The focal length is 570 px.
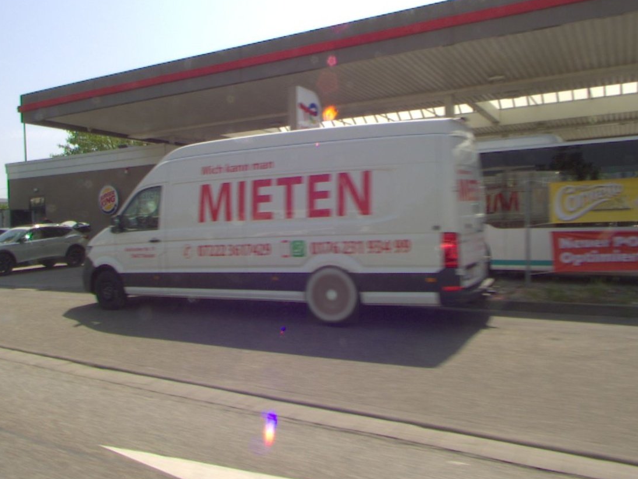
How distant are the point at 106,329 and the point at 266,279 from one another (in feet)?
8.69

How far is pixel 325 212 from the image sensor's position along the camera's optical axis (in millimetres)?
8119

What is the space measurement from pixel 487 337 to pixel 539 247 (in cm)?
544

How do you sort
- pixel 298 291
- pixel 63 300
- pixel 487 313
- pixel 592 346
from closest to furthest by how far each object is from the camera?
pixel 592 346, pixel 298 291, pixel 487 313, pixel 63 300

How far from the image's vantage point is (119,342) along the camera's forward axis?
7844 millimetres

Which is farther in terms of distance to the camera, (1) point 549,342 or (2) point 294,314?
(2) point 294,314

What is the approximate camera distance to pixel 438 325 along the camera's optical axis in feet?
27.2

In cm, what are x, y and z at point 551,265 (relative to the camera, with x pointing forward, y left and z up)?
(1213, -483, -52)

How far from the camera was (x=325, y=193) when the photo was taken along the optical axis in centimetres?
813

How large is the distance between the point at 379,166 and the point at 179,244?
11.8 ft

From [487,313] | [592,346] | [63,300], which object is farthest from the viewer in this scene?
[63,300]

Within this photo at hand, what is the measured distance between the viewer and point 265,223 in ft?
28.1

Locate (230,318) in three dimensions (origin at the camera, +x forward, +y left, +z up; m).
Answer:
(9.29, 1.45, -1.23)

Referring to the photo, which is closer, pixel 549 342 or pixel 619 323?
pixel 549 342

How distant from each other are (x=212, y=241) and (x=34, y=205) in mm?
21935

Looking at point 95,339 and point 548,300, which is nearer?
point 95,339

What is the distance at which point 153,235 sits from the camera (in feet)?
31.4

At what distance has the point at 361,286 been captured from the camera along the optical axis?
785 centimetres

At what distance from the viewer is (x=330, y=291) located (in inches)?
320

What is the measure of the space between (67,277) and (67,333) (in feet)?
30.4

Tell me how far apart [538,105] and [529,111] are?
0.39m

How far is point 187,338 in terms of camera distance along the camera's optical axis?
26.1 feet

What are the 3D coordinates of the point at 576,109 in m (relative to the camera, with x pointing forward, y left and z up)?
(21.94, -9.69, 4.69)
